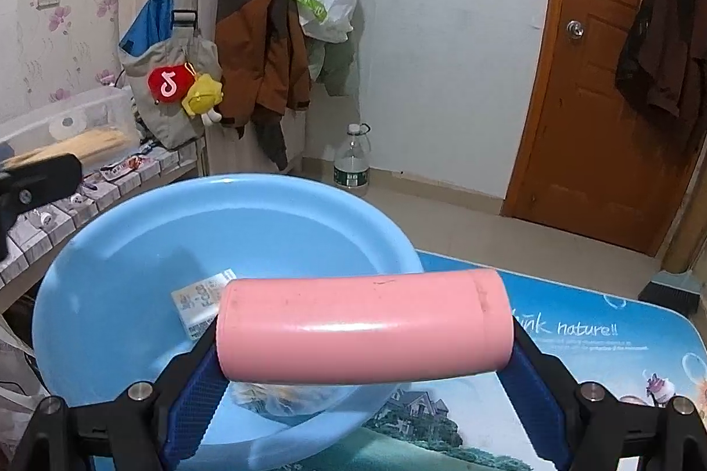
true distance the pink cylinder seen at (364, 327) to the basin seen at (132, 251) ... 240 mm.
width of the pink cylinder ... 30 mm.
